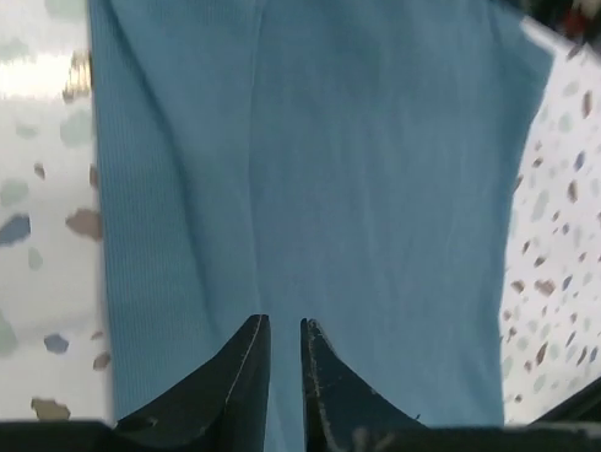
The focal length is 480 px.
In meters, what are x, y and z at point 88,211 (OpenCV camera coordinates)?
(-0.087, -0.006, 0.198)

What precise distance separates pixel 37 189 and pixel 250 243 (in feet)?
0.315

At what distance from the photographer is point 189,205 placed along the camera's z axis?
0.220 meters

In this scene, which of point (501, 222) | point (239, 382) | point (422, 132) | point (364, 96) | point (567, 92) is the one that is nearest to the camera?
point (239, 382)

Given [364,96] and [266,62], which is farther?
[364,96]

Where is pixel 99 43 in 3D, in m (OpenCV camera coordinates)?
(-0.079, -0.072, 0.192)

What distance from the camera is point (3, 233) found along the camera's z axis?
0.182m

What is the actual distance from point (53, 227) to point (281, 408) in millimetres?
151

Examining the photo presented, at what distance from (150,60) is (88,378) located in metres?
0.138

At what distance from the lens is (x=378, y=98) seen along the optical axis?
0.270 meters

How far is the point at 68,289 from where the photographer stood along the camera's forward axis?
0.197 m

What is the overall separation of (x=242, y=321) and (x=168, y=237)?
0.058m

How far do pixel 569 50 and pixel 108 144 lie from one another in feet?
1.127

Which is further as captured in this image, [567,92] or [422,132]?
[567,92]

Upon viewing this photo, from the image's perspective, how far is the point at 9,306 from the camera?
0.186m

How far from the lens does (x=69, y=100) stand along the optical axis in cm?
18.9

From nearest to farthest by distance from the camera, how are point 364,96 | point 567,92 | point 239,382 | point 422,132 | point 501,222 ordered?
point 239,382 < point 364,96 < point 422,132 < point 501,222 < point 567,92

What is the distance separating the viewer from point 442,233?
1.027 ft

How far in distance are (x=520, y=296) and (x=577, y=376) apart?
0.467 ft

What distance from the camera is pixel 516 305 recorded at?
1.220 feet

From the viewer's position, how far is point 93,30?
0.626 feet

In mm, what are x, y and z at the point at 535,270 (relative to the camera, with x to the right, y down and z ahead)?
(190, 36, 379)

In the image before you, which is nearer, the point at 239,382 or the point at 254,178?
the point at 239,382
